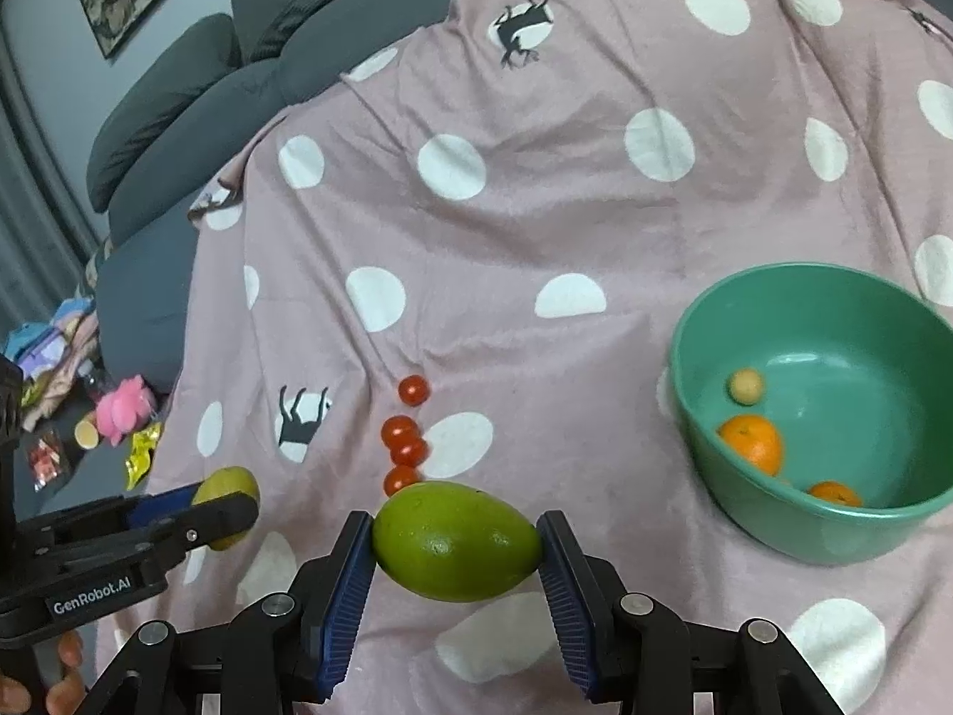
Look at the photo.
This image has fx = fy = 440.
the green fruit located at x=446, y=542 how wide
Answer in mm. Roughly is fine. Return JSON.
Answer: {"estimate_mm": 43}
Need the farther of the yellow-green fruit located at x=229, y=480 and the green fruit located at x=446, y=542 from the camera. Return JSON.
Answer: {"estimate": "yellow-green fruit"}
